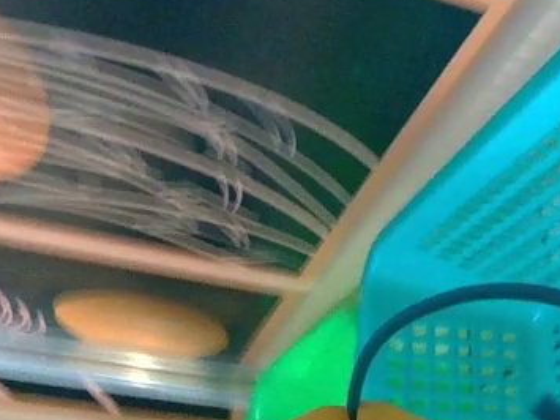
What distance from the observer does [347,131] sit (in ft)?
1.18

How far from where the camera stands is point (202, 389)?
0.75m

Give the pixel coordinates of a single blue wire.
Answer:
(513, 289)

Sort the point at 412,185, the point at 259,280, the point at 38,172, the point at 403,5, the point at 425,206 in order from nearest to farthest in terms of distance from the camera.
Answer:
the point at 403,5 → the point at 425,206 → the point at 412,185 → the point at 38,172 → the point at 259,280

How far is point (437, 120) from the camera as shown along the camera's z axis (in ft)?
1.10

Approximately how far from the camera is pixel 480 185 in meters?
0.28

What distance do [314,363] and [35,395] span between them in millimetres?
356

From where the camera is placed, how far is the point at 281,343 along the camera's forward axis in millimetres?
647

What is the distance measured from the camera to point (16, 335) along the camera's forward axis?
71.1 cm

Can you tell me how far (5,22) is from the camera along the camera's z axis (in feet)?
1.03

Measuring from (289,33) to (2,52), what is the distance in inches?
5.96

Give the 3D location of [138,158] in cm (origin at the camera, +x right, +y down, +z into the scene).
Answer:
(-8.9, -3.2, 40.4)

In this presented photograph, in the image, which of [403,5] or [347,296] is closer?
[403,5]

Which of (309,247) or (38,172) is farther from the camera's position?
(309,247)

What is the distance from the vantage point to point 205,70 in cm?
32.8

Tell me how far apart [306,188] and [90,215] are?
168mm

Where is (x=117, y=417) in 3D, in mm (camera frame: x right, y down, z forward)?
(-183, 236, 725)

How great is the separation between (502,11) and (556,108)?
0.07 metres
